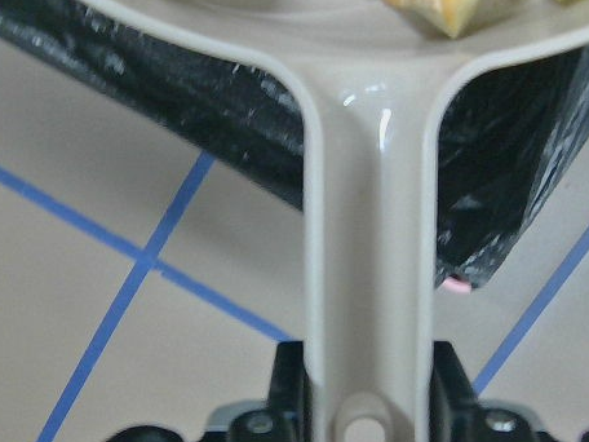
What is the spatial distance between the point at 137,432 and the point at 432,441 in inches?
2.76

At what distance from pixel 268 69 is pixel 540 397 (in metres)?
0.33

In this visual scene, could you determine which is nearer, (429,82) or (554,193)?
(429,82)

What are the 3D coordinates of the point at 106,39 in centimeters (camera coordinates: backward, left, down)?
(-28.5, 8.7, -8.4)

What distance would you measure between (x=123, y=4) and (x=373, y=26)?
0.07 metres

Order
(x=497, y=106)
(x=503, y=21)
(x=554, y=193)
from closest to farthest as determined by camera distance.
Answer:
(x=503, y=21) < (x=497, y=106) < (x=554, y=193)

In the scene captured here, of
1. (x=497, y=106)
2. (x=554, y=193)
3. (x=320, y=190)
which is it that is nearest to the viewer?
(x=320, y=190)

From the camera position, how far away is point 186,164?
1.252 feet

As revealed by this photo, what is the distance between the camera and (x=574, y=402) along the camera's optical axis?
1.268 feet

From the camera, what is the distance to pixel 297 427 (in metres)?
0.12

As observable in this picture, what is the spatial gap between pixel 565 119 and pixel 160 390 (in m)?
0.29

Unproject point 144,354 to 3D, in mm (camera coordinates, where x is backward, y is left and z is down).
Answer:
(-394, 99, 88)

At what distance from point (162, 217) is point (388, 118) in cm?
26.2

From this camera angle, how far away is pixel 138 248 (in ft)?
1.27

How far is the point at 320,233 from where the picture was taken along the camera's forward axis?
0.14 metres

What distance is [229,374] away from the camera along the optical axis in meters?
0.39

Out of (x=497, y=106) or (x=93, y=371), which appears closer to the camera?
(x=497, y=106)

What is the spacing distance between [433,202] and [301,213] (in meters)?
0.24

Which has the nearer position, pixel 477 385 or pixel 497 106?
pixel 497 106

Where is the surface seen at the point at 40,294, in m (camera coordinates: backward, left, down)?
(-0.392, 0.164, 0.048)

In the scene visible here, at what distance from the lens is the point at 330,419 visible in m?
0.14

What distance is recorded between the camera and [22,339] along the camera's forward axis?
0.40 m

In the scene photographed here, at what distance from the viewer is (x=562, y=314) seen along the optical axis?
1.250 feet
